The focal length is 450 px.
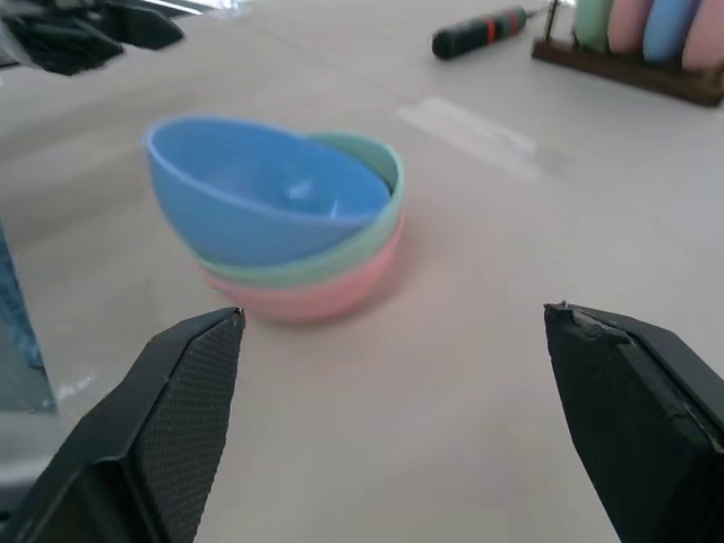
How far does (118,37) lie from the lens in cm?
33.9

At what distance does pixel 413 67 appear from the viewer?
0.534 meters

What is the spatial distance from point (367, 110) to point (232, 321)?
0.414 metres

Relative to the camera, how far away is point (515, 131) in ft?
1.378

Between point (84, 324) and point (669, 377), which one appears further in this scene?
point (84, 324)

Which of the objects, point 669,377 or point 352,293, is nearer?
point 669,377

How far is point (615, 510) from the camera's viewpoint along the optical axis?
7.3 cm

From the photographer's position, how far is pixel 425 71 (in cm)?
52.3

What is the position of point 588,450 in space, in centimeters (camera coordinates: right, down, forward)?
(4.2, 3.2, 8.0)

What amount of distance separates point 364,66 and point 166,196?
1.327 feet

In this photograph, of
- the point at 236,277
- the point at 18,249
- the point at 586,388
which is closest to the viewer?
the point at 586,388

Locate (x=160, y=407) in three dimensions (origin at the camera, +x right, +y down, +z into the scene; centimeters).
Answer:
(-2.7, 1.9, 6.2)

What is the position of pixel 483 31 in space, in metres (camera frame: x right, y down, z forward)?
(0.155, -0.297, 0.541)

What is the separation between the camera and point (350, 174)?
11.07 inches

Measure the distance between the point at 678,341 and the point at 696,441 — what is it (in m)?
0.021

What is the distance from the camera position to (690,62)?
0.443 meters

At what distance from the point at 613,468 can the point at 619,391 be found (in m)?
0.013

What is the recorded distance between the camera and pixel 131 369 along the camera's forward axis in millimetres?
70

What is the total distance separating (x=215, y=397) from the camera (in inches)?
3.25

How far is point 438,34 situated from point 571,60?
0.515 feet

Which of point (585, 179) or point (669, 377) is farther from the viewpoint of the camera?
point (585, 179)

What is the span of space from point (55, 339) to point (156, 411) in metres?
0.276

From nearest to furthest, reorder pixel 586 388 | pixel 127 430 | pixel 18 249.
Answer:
pixel 127 430 < pixel 586 388 < pixel 18 249
